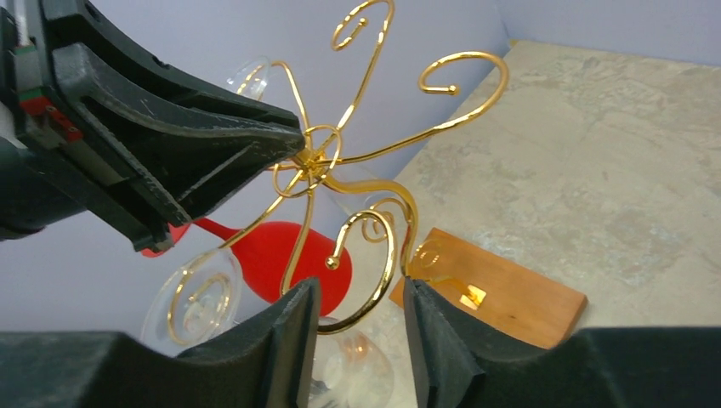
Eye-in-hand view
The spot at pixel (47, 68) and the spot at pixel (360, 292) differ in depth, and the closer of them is the spot at pixel (47, 68).
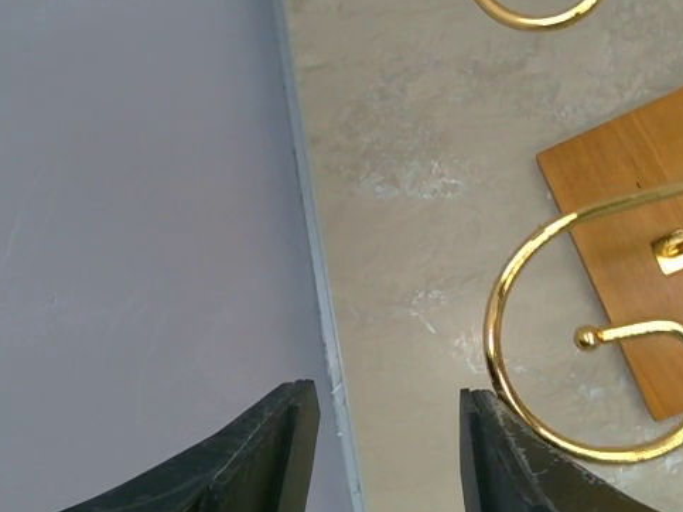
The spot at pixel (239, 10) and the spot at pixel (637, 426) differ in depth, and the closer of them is the spot at pixel (637, 426).
